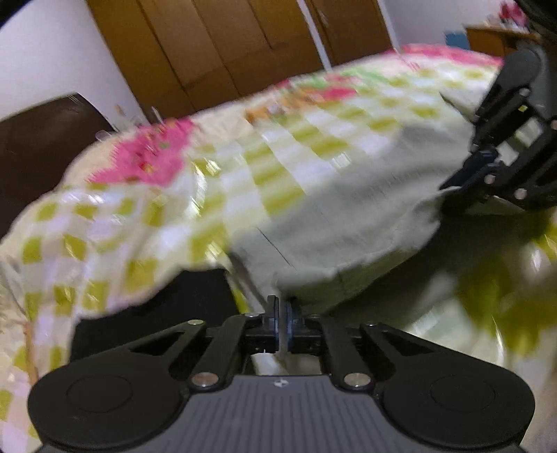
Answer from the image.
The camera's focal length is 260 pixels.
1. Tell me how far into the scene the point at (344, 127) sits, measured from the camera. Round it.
18 in
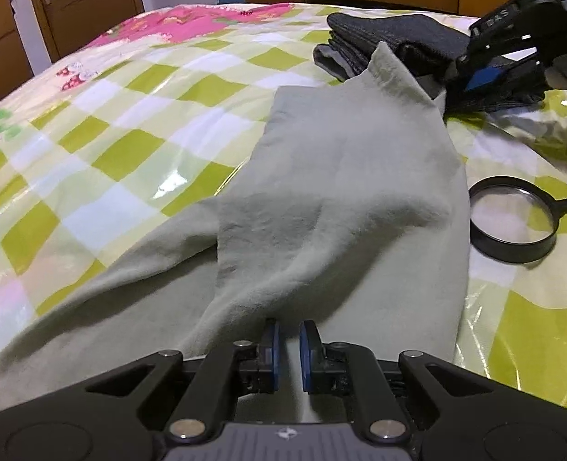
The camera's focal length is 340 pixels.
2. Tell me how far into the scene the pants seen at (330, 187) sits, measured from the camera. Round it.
7 in
